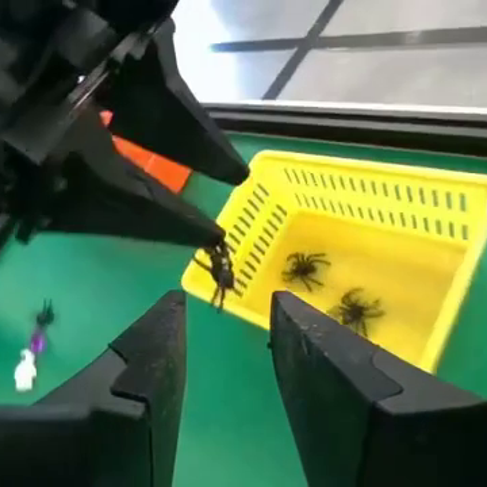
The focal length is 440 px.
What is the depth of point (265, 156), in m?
0.303
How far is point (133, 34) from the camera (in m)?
0.196
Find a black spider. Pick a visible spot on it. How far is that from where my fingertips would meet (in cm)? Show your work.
Where the fingertips would meet: pixel (239, 316), depth ≈ 10.9 cm
Black spider: pixel (353, 311), depth ≈ 26.9 cm
Forward = object depth - fingertip depth = 26.9 - 10.9 = 16.0 cm
Right of the fingertips ≈ 8.6 cm
Down from the fingertips ≈ 2.5 cm
Straight-line distance = sqrt(forward^2 + right^2 + down^2) = sqrt(16.0^2 + 8.6^2 + 2.5^2) = 18.3 cm
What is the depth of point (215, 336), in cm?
31.9
